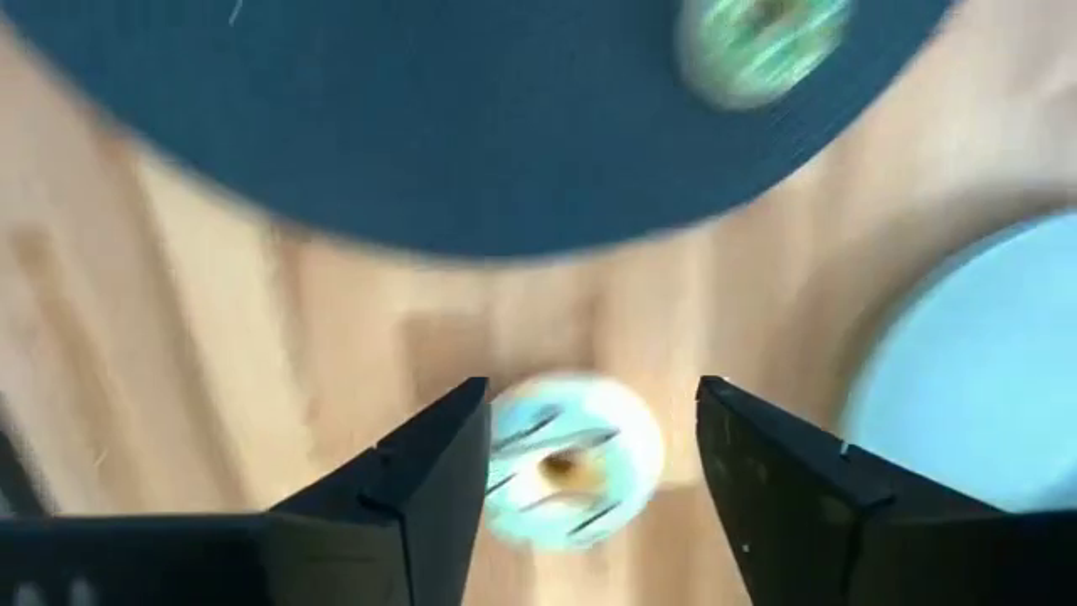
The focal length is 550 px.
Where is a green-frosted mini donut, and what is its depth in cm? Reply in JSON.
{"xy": [758, 42], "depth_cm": 17.9}
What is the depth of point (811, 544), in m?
0.067
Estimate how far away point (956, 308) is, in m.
0.232
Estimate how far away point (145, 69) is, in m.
0.186
